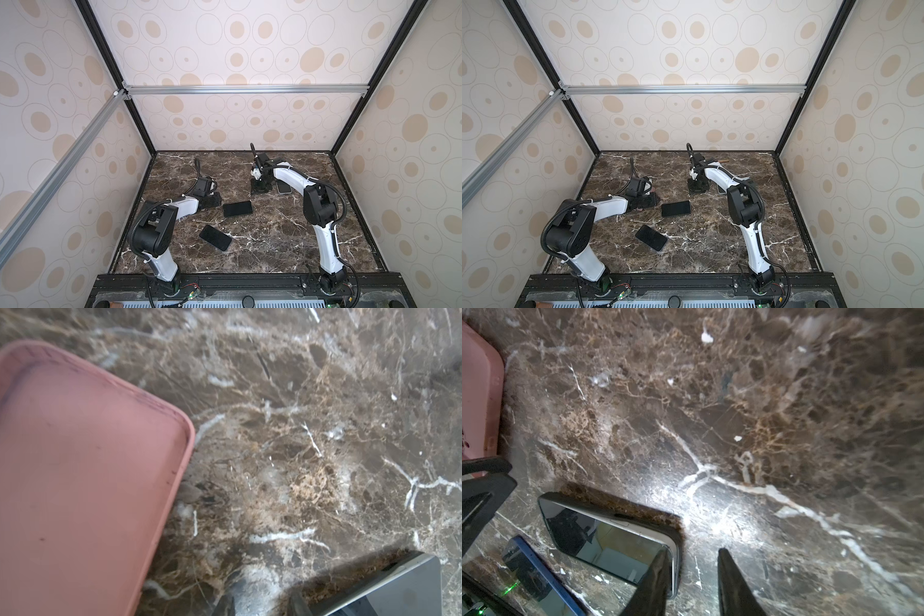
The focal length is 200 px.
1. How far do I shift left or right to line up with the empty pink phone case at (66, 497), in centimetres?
left by 8.2
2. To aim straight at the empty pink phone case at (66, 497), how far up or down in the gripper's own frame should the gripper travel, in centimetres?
up by 4.6
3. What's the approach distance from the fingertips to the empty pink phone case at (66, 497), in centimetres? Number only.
1.6
